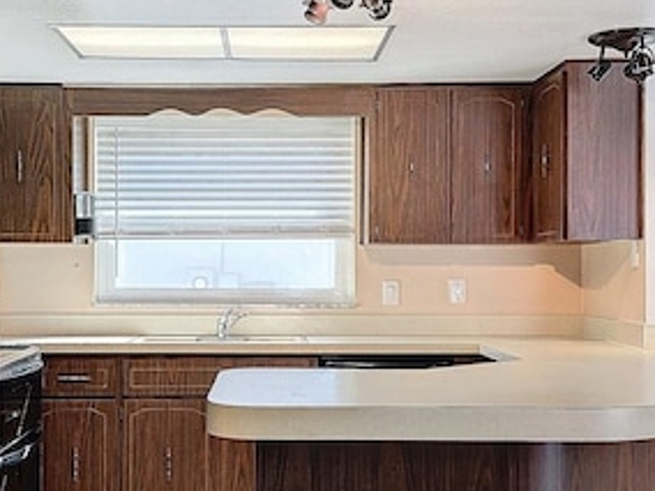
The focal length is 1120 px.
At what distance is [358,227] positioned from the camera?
5370 mm

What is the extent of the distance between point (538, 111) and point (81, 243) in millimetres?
2174

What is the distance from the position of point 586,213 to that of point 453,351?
2.78ft

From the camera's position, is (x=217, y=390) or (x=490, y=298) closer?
(x=217, y=390)

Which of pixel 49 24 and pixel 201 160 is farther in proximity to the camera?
pixel 201 160

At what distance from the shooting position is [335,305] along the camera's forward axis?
17.8 ft

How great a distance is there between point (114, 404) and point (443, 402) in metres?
2.40

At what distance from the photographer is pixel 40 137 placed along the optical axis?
5.03 m

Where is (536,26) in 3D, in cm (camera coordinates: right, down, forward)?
(72, -76, 394)

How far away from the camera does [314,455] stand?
2.75 meters

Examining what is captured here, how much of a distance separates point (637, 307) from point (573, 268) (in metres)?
0.82

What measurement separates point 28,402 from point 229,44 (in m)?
1.60

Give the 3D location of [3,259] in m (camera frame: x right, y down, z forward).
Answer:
(-1.56, 0.07, 5.34)

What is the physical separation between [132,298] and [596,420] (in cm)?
325

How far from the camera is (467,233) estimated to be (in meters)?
5.16

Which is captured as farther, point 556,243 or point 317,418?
point 556,243

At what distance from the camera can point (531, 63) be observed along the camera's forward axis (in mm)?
4670

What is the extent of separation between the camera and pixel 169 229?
5385mm

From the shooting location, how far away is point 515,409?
8.52 ft

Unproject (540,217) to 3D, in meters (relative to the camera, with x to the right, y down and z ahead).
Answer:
(0.92, -0.12, 4.93)

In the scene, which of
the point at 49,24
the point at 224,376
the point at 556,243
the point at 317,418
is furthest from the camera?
the point at 556,243

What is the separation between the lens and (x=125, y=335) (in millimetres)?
5319

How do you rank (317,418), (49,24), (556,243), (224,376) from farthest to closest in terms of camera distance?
(556,243) > (49,24) > (224,376) > (317,418)
